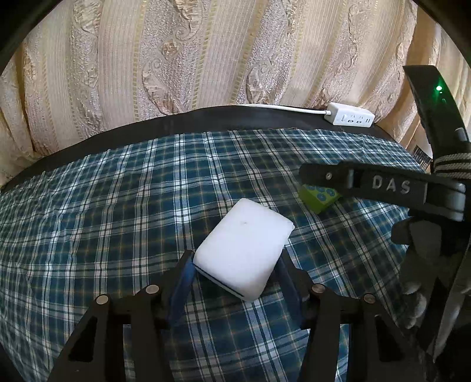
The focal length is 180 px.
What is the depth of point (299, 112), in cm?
31.5
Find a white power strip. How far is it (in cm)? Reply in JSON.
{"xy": [342, 114], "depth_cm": 30.5}
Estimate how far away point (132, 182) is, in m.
0.172
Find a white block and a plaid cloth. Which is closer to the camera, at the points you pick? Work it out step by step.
White block: at (238, 256), depth ≈ 10.2 cm
Plaid cloth: at (103, 223), depth ≈ 13.8 cm
Compare the depths: 10.2 < 13.8
Answer: white block
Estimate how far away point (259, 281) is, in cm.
9.5
